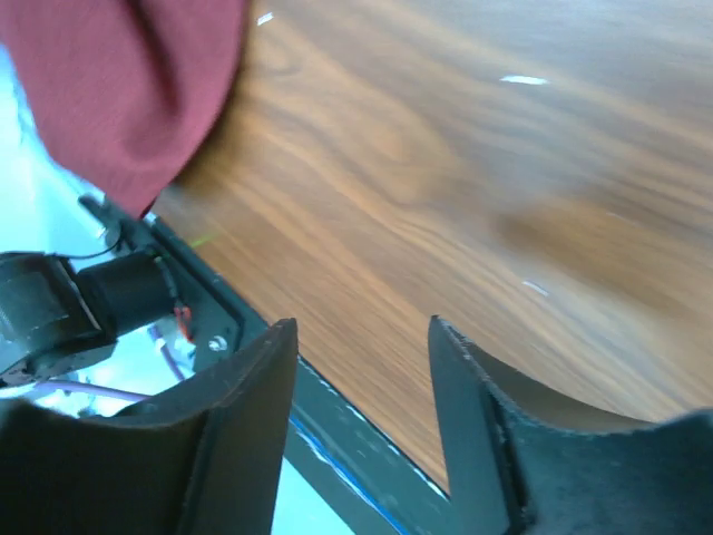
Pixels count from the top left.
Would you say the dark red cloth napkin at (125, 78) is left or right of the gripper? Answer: I'd say left.
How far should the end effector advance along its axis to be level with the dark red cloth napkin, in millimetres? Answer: 197 mm.
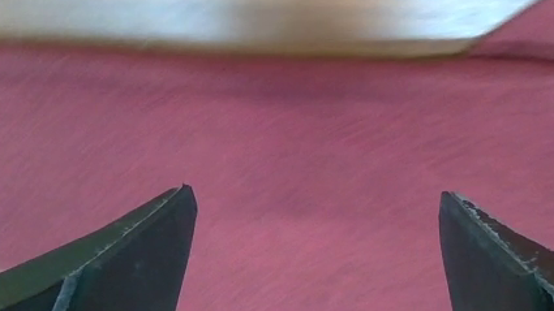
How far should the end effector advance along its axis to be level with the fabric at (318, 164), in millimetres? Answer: 59 mm.
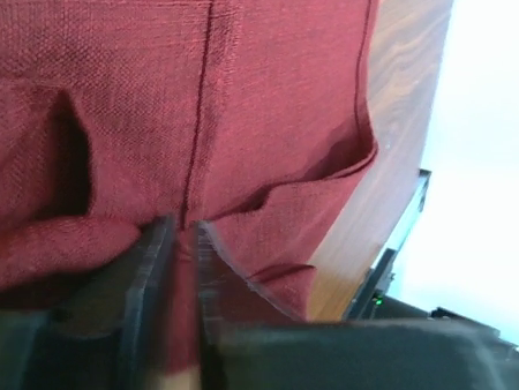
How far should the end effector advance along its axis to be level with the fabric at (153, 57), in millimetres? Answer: 27 mm.
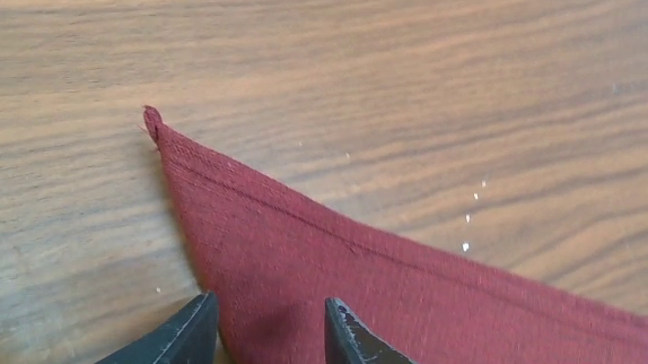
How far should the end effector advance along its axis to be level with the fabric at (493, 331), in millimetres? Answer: 22 mm.
